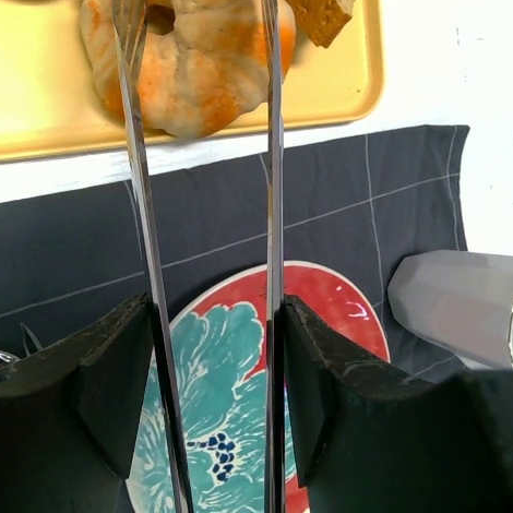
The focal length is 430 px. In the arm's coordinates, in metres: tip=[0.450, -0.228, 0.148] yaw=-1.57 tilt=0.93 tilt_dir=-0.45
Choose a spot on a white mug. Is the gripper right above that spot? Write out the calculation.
White mug: at (498, 310)
Going straight down, the gripper lands at: (120, 268)
Gap right in the image ≈ 0.216 m
Gap up in the image ≈ -0.029 m
Image right, in the arm's axes = (cos(yaw), sin(yaw)) = (cos(-1.57), sin(-1.57)) = (0.001, -1.000)
Image up, in the arm's axes = (-sin(yaw), cos(yaw)) = (1.000, 0.001)
Move = gap right × image right + gap up × image up = 0.216 × (0.001, -1.000) + (-0.029) × (1.000, 0.001) = (-0.029, -0.216) m
New position = tip + move = (0.450, -0.228) + (-0.029, -0.216) = (0.421, -0.444) m
Distance to move = √((-0.029)² + (-0.216)²) = 0.218 m
Lined up (within 0.02 m)? 0.218 ≥ 0.02, so no
